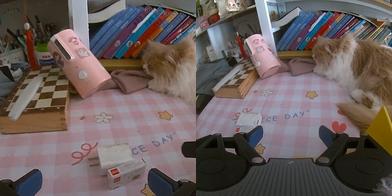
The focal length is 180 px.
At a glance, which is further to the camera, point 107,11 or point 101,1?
point 101,1

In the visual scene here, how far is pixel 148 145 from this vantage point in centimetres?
30.1

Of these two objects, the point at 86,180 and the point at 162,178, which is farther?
the point at 86,180

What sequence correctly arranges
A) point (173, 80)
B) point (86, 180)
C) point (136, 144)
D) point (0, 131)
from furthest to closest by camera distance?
point (173, 80) > point (0, 131) > point (136, 144) > point (86, 180)

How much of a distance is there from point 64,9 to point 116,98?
475mm

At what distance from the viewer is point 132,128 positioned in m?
0.342

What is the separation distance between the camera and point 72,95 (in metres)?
0.460

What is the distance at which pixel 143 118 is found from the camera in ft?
1.218

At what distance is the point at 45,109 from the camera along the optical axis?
1.058 ft

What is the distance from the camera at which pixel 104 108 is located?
0.406 m

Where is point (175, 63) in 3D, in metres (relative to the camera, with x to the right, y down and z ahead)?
(0.205, -0.099, 0.436)

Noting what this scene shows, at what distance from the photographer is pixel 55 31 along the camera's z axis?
677 mm

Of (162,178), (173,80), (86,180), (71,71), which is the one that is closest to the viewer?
(162,178)

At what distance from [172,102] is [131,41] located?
254 mm

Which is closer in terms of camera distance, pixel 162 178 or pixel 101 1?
pixel 162 178

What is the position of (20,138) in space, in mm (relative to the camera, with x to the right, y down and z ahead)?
(-154, 76, 321)

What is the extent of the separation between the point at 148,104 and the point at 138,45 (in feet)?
0.806

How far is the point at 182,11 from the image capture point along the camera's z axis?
1.710ft

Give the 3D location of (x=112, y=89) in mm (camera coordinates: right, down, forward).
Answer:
(41, -23, 482)

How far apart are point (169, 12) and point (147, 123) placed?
0.412 metres

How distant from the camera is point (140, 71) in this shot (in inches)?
20.38

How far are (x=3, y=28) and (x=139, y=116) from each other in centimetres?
69.8

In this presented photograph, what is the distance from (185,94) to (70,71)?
0.990 ft
